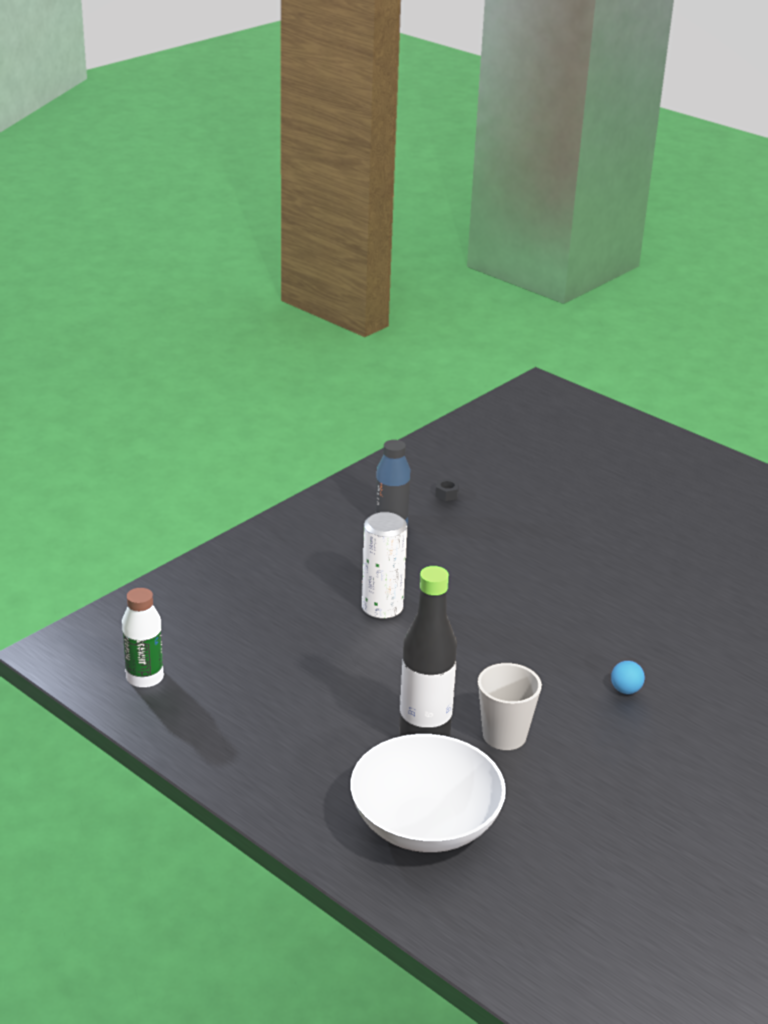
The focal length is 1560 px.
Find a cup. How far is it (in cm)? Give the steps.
Position in the image: (507, 704)
Endpoints: (509, 664), (509, 749)
Size in the image = 749 − 664 = 85 px
Real size ≈ 9.8 cm
Distance from the camera = focal length × real size ÷ size in the image = 1560 × 9.8 ÷ 85 = 179.9 cm
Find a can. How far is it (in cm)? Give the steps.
Position in the image: (384, 565)
Endpoints: (382, 618), (386, 512)
Size in the image = √((386 − 382)² + (618 − 512)²) = 106 px
Real size ≈ 14.0 cm
Distance from the camera = focal length × real size ÷ size in the image = 1560 × 14.0 ÷ 106 = 206.0 cm
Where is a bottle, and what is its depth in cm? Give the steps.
Position in the image: (429, 662)
Endpoints: (403, 650), (455, 653)
Size in the image = √((455 − 403)² + (653 − 650)²) = 52 px
Real size ≈ 5.9 cm
Distance from the camera = focal length × real size ÷ size in the image = 1560 × 5.9 ÷ 52 = 177.0 cm
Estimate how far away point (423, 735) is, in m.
1.74
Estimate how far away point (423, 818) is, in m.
1.70
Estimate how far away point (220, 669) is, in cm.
191.2
